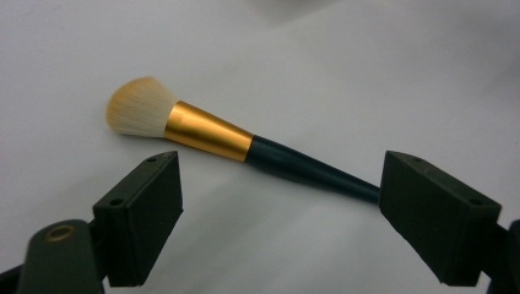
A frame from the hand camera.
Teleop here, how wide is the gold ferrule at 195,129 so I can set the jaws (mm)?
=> 19
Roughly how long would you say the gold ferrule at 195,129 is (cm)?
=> 4.7
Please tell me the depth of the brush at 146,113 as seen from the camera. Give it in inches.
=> 5.6
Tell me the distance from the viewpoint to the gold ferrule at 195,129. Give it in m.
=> 0.148
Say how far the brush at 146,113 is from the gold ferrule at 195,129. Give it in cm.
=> 2.7
